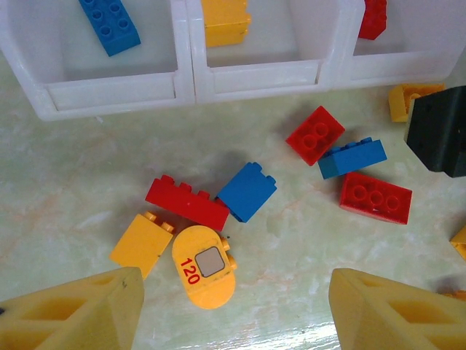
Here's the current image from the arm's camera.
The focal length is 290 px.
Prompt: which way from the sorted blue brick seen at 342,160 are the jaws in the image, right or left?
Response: left

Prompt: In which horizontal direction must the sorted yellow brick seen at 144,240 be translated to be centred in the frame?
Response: right

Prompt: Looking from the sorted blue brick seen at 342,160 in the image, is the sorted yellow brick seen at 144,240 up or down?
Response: down

